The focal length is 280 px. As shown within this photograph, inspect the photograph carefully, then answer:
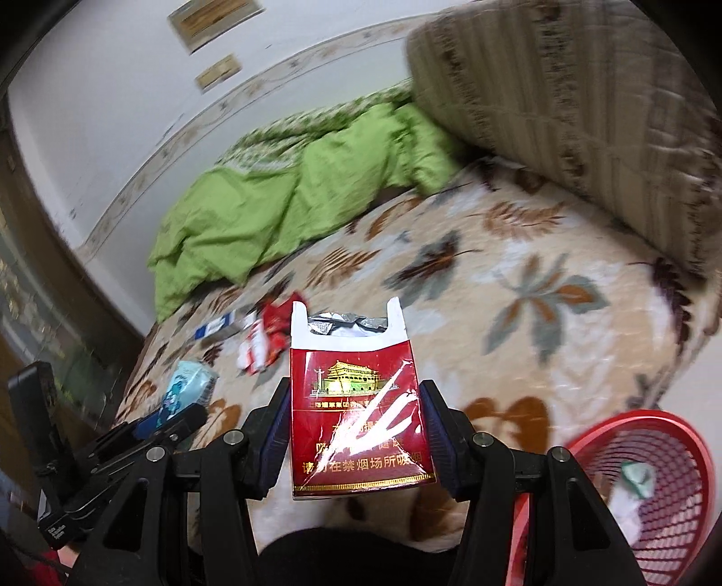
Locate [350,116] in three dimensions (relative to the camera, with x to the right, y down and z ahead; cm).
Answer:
(-1.7, -58.7, 68.3)

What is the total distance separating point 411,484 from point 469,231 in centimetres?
41.9

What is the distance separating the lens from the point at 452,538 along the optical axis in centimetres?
16.2

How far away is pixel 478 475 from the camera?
0.212ft

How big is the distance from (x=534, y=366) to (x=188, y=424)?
29.2 centimetres

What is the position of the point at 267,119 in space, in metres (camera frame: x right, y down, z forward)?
(-0.320, -0.692, 0.788)

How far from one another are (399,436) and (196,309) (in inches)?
31.50

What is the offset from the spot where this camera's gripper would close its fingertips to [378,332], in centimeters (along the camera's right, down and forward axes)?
(1.0, -2.6, 0.6)

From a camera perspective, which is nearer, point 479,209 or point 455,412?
point 455,412

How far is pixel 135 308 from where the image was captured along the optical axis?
1.075 m

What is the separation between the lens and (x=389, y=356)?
0.126m

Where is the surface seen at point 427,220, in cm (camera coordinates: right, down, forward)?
(13.8, -17.7, 50.6)

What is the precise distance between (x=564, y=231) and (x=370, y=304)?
0.318 meters

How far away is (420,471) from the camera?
3.77 inches

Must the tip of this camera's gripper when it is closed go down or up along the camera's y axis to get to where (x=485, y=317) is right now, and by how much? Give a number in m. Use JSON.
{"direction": "up", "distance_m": 0.030}

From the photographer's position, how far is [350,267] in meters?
0.510

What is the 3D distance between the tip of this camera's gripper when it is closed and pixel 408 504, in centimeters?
14.8

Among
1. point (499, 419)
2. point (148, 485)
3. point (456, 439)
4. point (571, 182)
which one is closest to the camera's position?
point (148, 485)

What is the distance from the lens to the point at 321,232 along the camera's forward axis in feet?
2.258

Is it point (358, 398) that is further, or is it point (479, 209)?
point (479, 209)

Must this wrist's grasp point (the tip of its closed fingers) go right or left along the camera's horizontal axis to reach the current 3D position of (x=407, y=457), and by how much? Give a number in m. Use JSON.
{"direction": "right", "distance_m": 0.020}

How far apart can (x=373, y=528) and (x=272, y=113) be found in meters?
1.123

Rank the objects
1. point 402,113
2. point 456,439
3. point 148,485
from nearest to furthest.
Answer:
point 148,485, point 456,439, point 402,113

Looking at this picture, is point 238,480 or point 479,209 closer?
point 238,480

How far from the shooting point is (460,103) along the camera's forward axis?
1.463ft

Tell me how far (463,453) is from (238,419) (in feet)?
1.165

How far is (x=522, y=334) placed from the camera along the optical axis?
244 mm
